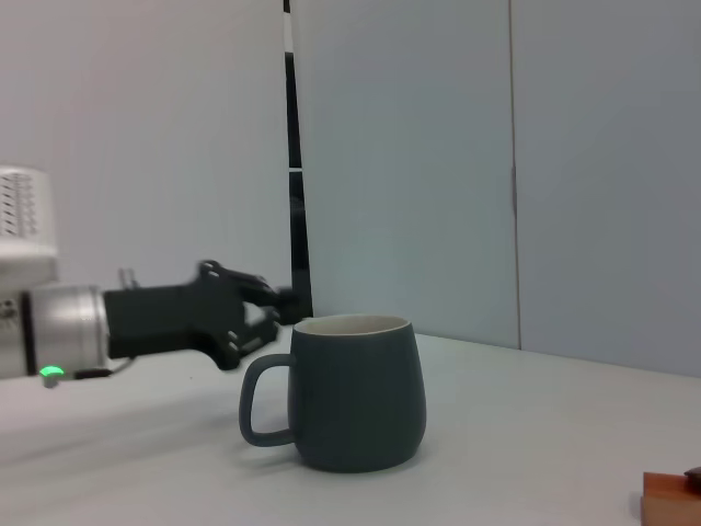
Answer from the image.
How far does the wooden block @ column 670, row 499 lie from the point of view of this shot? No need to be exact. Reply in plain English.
The depth is 318 mm.
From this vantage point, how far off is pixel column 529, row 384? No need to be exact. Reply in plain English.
Pixel column 529, row 384 sits about 593 mm away.
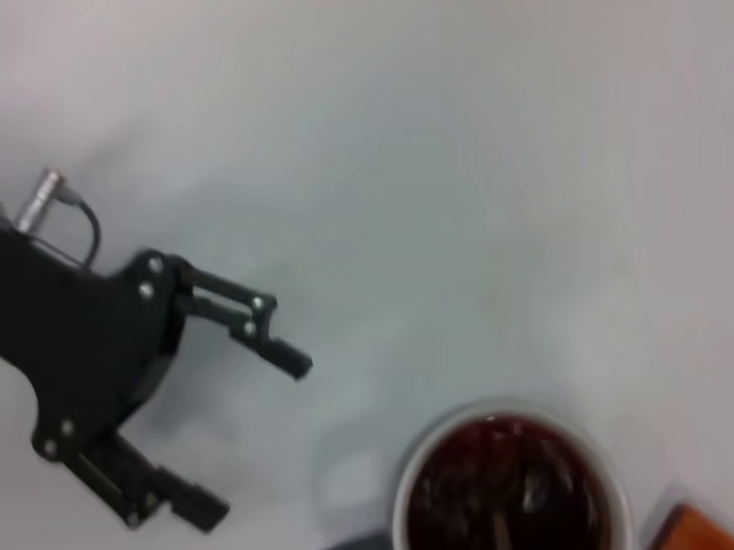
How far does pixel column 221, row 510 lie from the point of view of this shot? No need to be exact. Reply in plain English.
The depth is 275 mm.
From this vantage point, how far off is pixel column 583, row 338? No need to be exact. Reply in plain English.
Pixel column 583, row 338 sits about 337 mm away.
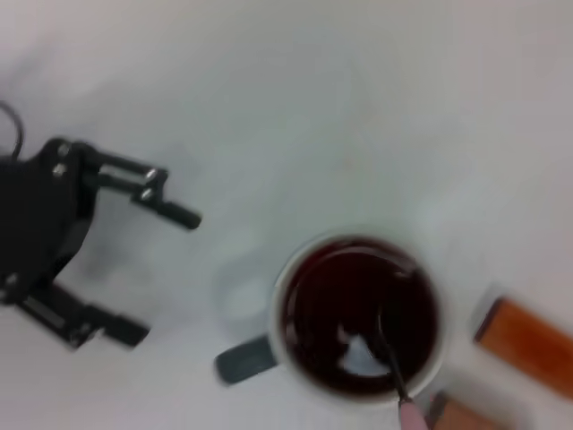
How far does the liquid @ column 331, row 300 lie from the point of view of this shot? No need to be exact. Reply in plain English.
The depth is 275 mm.
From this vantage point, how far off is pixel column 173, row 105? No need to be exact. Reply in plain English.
Pixel column 173, row 105 sits about 355 mm away.
